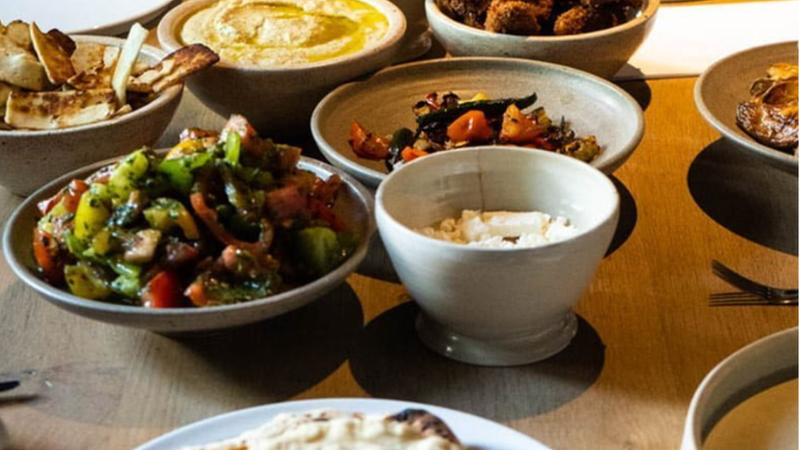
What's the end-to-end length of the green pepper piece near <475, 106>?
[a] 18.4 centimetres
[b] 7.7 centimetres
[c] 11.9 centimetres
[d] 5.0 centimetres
b
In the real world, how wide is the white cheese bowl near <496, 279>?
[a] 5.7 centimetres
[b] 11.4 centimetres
b
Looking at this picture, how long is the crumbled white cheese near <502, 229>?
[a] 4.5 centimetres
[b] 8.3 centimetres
b
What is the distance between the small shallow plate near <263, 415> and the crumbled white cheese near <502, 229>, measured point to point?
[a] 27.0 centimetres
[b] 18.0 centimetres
b
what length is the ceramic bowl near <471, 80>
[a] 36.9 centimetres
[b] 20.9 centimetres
b
